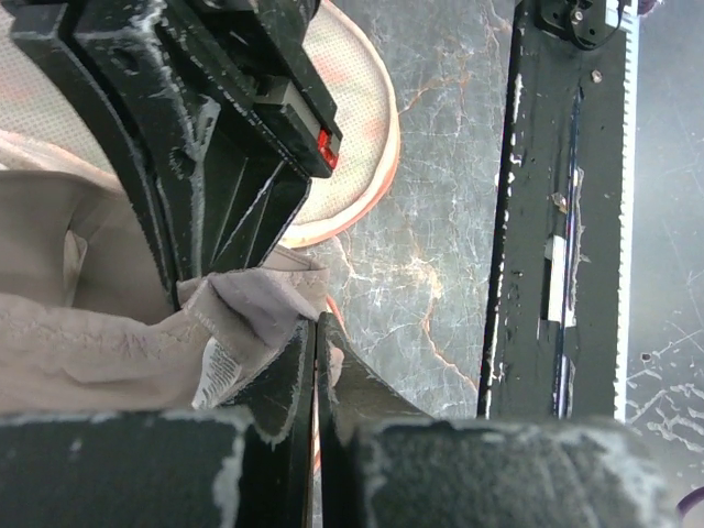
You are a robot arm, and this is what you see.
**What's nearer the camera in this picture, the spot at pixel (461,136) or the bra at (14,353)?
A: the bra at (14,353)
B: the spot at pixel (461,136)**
A

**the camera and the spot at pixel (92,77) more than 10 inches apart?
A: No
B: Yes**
A

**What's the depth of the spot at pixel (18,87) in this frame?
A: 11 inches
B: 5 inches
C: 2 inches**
A

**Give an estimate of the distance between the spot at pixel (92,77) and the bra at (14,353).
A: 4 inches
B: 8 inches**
A

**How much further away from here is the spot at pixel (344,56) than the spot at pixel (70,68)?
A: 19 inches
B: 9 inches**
B

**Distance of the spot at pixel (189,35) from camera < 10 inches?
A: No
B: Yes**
B

